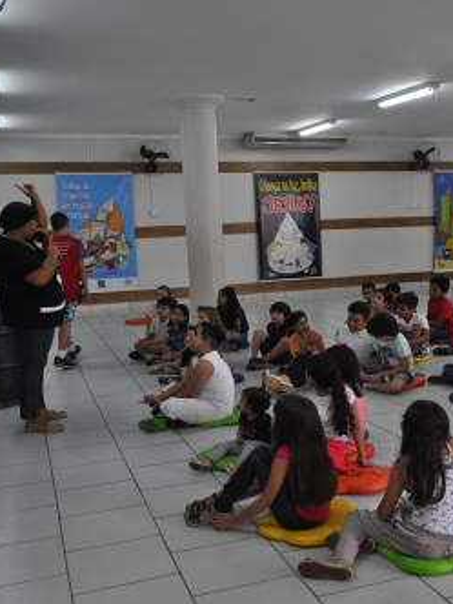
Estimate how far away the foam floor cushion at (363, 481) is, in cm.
385.7
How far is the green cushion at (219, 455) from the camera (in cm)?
431.2
